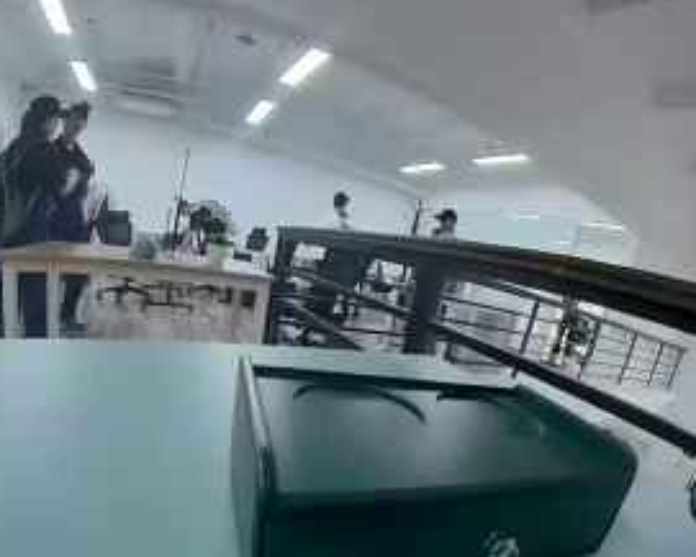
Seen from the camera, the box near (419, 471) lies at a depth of 15.5 centimeters.
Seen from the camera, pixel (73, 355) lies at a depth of 41.0 centimeters.
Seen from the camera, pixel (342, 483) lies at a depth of 13.5 centimeters.
